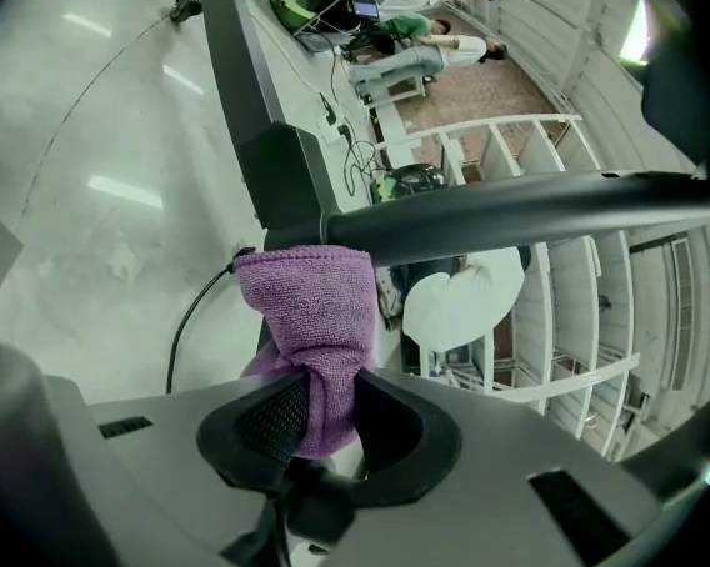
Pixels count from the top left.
which nearer the stand at column 269, row 162 or the cloth at column 311, row 315 ... The cloth
the point at column 438, row 200 z-depth ... 4.5 inches
farther target (the point at column 274, row 306, the point at column 466, row 374) ... The point at column 466, row 374
depth excess of the point at column 215, row 314 over the point at column 263, row 120 ... 2.4 inches
the point at column 423, row 257 depth from viewpoint ... 5.1 inches
the point at column 359, row 247 depth (from camera) ... 5.3 inches
point-to-point distance the cloth at column 311, row 315–the stand at column 269, row 162 ... 5.1 inches
